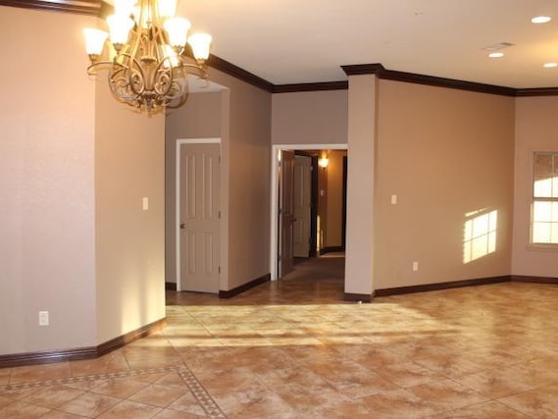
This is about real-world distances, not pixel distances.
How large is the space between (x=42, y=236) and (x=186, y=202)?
9.53 ft

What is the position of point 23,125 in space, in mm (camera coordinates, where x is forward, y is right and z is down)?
(3901, -1874, -617)

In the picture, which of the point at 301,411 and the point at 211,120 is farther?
the point at 211,120

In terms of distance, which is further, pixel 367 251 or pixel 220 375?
pixel 367 251

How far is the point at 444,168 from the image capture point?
708 centimetres

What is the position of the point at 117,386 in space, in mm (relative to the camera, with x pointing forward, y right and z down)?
(3655, -1108, 1209)

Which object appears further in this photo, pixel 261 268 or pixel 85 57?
pixel 261 268

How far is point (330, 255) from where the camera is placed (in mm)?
10480

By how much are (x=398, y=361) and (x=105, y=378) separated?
7.29 feet

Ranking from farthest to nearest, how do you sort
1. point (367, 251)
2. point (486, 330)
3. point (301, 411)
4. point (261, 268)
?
point (261, 268), point (367, 251), point (486, 330), point (301, 411)

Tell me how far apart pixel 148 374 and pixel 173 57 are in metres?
2.25

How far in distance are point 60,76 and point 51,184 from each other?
2.69 ft

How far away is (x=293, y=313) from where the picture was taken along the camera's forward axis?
226 inches

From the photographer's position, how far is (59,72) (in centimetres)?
400

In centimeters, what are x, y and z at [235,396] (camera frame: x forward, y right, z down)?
(352, -28, 123)

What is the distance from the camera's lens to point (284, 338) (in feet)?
15.8

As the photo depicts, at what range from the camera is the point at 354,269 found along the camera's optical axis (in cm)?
631

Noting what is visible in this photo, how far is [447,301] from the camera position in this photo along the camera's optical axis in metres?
6.40

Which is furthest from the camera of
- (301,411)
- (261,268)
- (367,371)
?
(261,268)

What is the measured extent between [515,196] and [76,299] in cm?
621

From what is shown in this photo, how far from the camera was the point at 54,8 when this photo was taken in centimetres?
394

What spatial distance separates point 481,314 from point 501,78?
3.10 meters

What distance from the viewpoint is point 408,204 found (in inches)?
267
